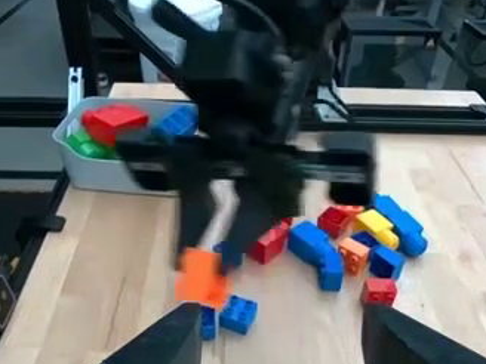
In the gripper's forward direction, the gap from the tips to the blue block at 239,314 measures 34 cm.
